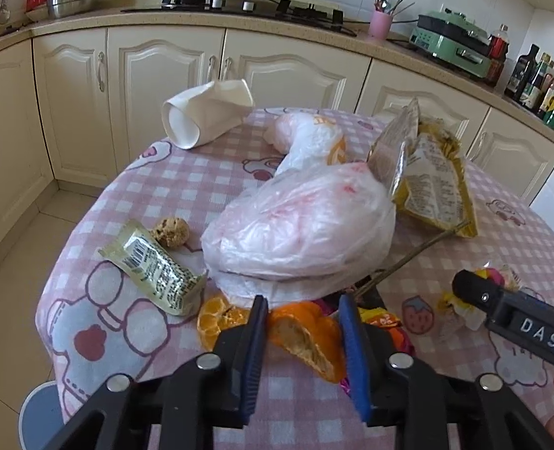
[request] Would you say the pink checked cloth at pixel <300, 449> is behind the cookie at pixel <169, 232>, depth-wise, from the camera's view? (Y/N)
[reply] N
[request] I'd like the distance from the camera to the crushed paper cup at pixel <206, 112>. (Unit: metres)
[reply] approx. 0.265 metres
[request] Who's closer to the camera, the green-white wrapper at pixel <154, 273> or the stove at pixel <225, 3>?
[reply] the green-white wrapper
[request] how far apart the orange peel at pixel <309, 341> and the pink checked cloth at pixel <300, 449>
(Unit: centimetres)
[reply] approx. 6.2 centimetres
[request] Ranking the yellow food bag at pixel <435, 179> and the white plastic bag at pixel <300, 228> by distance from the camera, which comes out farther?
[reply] the yellow food bag
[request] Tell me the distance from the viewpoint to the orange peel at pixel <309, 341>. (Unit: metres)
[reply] approx. 0.117 metres
